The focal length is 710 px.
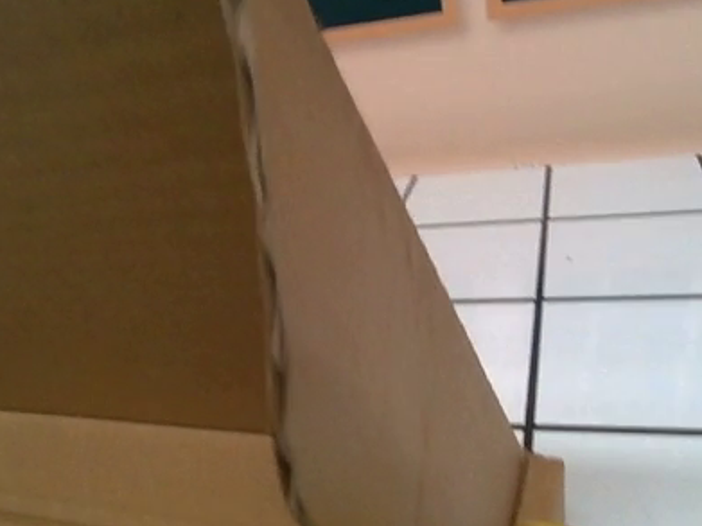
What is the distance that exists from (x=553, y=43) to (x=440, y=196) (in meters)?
0.142

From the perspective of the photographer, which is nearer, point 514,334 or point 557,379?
point 557,379

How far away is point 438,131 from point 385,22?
0.094 meters

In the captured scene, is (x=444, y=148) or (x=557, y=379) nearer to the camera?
(x=557, y=379)

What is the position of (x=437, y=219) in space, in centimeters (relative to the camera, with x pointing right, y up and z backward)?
(5.7, 2.8, -47.4)

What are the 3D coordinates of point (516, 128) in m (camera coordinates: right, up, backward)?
(0.128, 0.104, -0.561)

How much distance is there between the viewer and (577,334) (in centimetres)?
32.5

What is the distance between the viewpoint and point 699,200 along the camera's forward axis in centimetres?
43.2

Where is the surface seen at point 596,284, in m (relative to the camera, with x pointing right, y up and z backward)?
(0.125, -0.011, -0.363)

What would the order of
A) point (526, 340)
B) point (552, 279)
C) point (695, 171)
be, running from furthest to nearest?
point (695, 171) > point (552, 279) > point (526, 340)

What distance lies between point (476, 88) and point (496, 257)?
19.7cm

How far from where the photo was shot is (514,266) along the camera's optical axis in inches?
15.54

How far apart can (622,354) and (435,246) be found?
0.507 feet

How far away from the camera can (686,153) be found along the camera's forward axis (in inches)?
21.07

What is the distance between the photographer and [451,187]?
0.521 m

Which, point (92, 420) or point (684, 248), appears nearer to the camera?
point (92, 420)

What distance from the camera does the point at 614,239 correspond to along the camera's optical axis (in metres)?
0.403

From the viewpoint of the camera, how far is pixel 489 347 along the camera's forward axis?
328mm

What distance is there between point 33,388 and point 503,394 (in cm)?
18.2

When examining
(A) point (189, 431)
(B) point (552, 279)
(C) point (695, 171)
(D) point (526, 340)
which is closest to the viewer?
(A) point (189, 431)

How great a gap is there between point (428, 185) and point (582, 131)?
12.7 cm

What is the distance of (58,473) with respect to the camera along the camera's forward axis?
255 millimetres

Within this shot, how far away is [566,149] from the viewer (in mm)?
555
